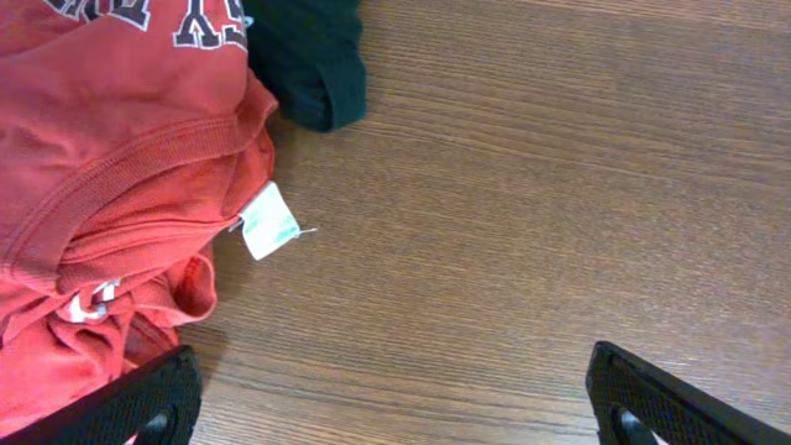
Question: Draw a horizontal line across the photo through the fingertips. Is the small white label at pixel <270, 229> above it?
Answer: yes

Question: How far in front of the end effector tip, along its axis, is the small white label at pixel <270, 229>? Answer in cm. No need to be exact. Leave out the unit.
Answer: 15

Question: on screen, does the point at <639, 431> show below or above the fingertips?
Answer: below

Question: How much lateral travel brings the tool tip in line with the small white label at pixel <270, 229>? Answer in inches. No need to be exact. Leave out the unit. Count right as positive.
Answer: -3

